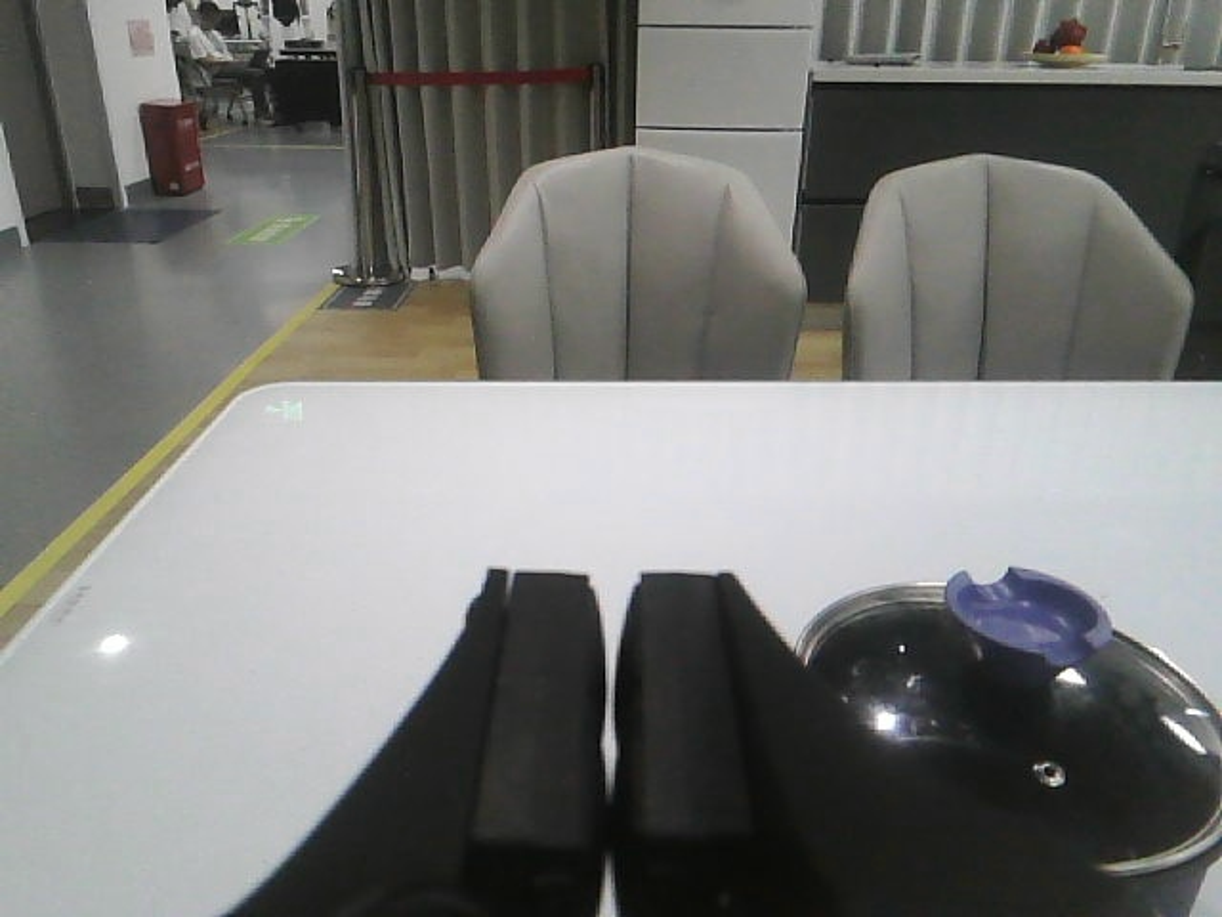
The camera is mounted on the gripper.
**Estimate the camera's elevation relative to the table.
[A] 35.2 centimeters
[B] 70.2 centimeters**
A

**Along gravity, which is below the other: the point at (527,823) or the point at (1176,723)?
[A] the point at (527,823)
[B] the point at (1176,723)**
B

